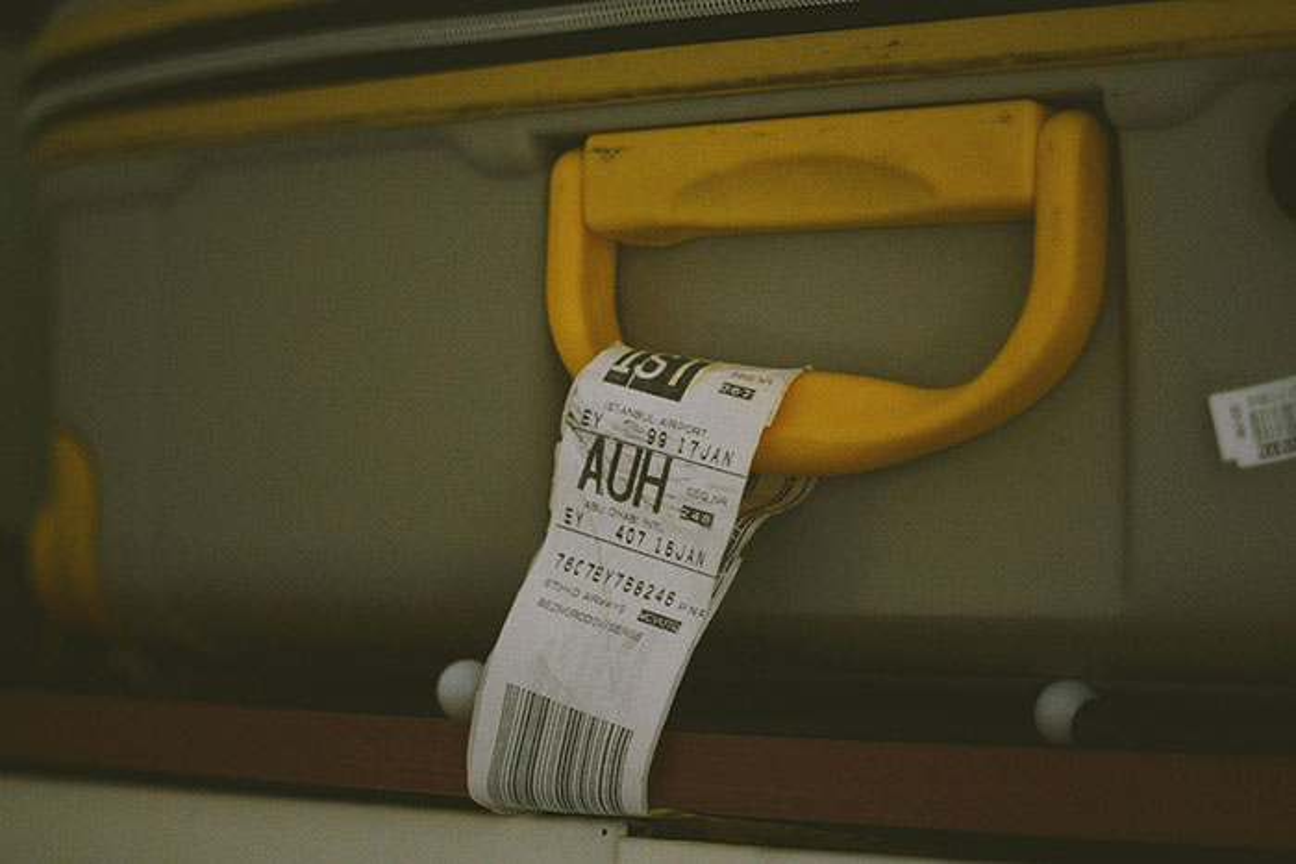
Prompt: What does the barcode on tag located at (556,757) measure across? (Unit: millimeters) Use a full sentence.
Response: The estimated width of the barcode on tag located at (556,757) is 39mm.

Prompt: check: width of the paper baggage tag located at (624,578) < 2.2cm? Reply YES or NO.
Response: NO

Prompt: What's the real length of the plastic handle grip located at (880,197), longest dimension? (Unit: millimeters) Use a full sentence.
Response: The real-world length of the plastic handle grip located at (880,197) comes to approximately 164mm.

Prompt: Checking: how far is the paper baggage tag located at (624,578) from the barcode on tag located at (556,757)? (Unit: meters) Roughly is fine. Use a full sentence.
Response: The segment joining the paper baggage tag located at (624,578) and the barcode on tag located at (556,757) has a length of 0.06m.

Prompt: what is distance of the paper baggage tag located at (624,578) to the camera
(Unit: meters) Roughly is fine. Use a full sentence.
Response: The range from the camera to the paper baggage tag located at (624,578) is 0.62m.

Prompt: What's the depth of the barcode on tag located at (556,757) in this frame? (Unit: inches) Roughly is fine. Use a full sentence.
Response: The distance between the lens and the barcode on tag located at (556,757) is 24in.

